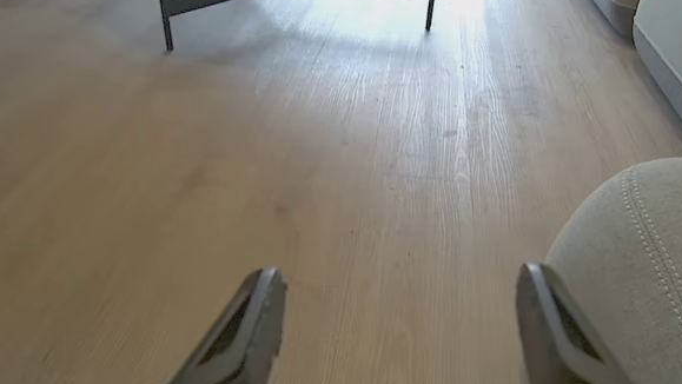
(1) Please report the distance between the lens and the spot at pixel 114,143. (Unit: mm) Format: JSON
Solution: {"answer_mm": 1083}
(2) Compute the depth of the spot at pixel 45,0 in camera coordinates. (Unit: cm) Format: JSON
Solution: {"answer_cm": 169.7}
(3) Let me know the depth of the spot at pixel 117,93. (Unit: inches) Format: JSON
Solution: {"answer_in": 48.9}
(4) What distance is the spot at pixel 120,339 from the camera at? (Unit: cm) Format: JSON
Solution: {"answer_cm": 71.5}
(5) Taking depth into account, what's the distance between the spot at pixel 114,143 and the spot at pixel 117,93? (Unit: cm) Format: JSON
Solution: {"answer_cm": 20.5}
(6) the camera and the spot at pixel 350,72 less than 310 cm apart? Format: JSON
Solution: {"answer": true}
